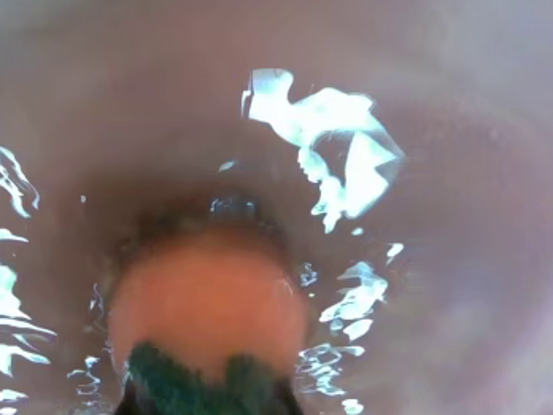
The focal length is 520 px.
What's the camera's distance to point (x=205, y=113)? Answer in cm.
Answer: Point (x=205, y=113) sits about 8.5 cm away.
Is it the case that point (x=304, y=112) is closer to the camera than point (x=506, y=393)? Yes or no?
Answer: yes
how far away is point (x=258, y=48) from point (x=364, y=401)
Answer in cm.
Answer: I get 7.2 cm.
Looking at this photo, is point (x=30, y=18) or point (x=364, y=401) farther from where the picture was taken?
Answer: Point (x=364, y=401) sits farther back.
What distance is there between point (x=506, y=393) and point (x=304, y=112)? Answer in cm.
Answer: Estimated: 7.1 cm.
